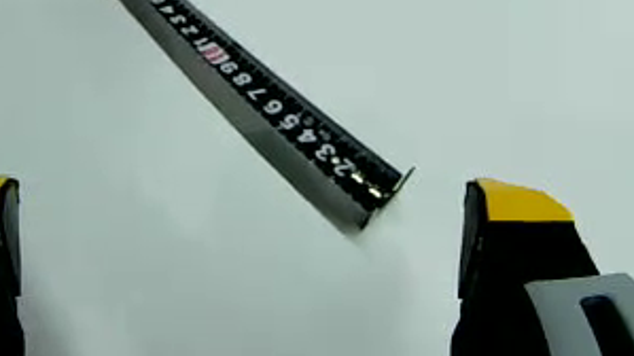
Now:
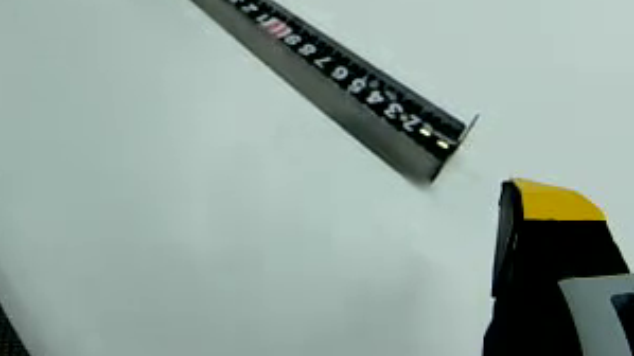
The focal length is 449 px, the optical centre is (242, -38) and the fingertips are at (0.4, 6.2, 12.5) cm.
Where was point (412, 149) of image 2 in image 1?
[340, 196]
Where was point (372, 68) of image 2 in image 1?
[307, 104]
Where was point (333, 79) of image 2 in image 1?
[265, 114]
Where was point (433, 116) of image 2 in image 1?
[367, 161]
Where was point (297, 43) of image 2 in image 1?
[233, 71]
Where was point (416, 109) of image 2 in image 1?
[350, 152]
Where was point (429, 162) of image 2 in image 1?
[357, 210]
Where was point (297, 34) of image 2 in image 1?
[234, 62]
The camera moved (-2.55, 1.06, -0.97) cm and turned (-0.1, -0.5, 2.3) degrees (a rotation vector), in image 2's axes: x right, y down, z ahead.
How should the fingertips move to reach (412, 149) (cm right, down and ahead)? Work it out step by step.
In image 1: (340, 196)
Lens distortion: too large to triangulate
Depth by eye ≈ 15.6 cm
Right of the camera ≈ 6.7 cm
Down from the camera ≈ 7.3 cm
From the fingertips = (right, down, depth) - fingertips = (6.7, 7.3, 15.6) - (0.4, 6.2, 12.5) = (6.3, 1.1, 3.1) cm
Between the fingers? no
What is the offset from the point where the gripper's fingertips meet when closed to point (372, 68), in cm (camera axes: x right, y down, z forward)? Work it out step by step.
In image 1: (307, 104)
Lens distortion: small
With the camera's turn undone = (307, 104) rotated by (0.1, 0.5, -2.3) degrees = (317, 101)
Shift in x = 317 - 372 = -55 px
Pixels from centre = 317 - 242 = 75 px
Depth = (focal length * move right - pixels from centre * move ahead) / shift = (449 * (-2.55) - 75 * (-0.97)) / (-55) = (-1144.95 - (-72.75)) / (-55) = -1072.2 / (-55) = 19.5 cm
Right of the camera ≈ 5.9 cm
Down from the camera ≈ 4.8 cm
From the fingertips = (right, down, depth) - fingertips = (5.9, 4.8, 19.5) - (0.4, 6.2, 12.5) = (5.5, -1.4, 7.0) cm
Between the fingers? no
